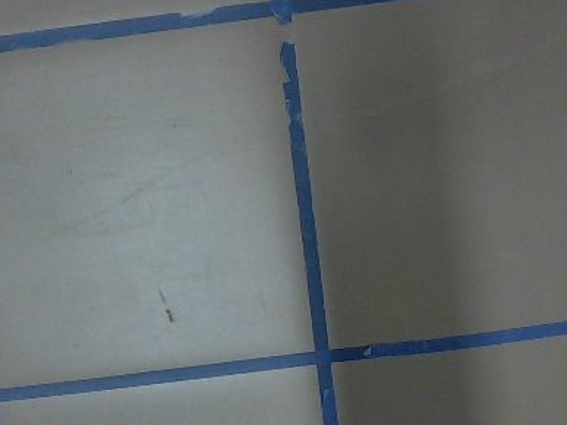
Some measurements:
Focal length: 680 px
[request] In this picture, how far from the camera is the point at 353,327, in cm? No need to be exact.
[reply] I'd estimate 48 cm.
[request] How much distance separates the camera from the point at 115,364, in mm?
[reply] 481 mm, roughly.
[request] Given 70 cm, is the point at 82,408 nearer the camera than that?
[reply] yes
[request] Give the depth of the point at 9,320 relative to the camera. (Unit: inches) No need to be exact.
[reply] Looks like 19 in.
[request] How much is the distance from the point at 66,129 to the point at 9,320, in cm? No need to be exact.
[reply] That's roughly 14 cm.
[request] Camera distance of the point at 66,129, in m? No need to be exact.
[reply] About 0.44 m.
